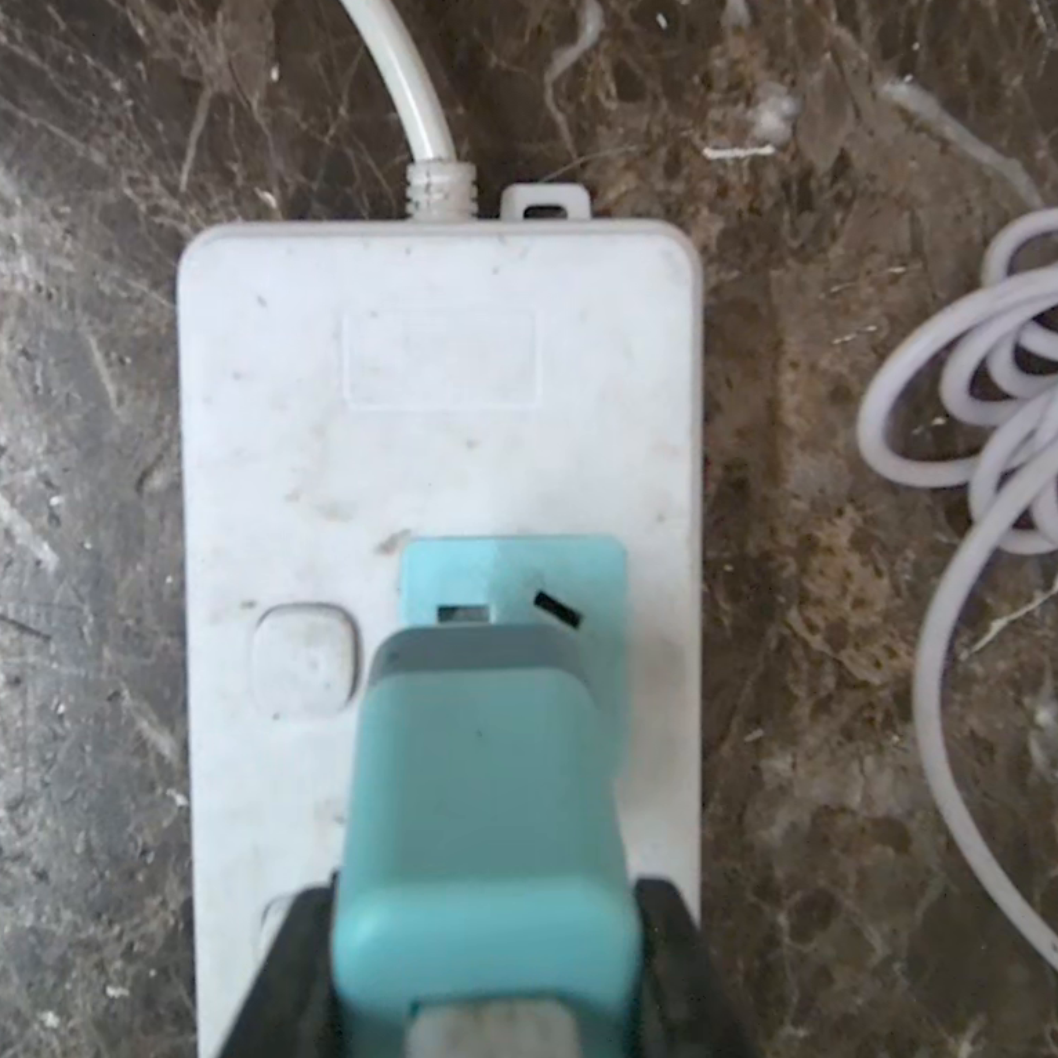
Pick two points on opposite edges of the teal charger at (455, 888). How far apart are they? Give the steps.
Physical span ~ 2.4 cm
Opposite edges: (338, 893), (629, 881)
Apparent span = sqrt((629 - 338)**2 + (893 - 881)**2) = 291 px
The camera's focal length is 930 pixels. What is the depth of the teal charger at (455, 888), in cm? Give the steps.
Depth = focal length * physical span / apparent span = 930 * 2.4 / 291 = 7.7 cm
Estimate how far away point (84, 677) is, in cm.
16.9
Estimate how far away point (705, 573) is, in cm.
16.9
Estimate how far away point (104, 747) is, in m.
0.170
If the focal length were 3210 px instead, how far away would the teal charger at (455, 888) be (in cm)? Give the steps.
Depth = focal length * physical span / apparent span = 3210 * 2.4 / 291 = 26.5 cm
